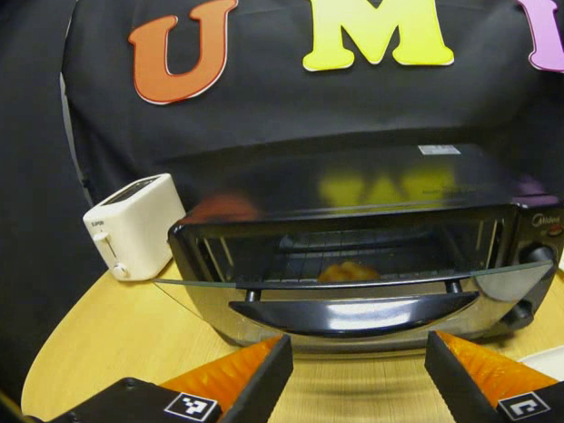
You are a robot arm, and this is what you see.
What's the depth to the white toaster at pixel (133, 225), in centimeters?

Depth: 44.8 centimeters.

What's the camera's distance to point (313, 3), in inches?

Close to 18.7 inches.

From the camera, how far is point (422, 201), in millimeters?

Depth: 185 millimeters.

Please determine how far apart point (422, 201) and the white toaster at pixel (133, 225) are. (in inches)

Roughly 17.4 inches.

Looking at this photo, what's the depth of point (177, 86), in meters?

That's 0.597 meters.

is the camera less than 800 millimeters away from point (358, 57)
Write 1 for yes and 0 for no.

1

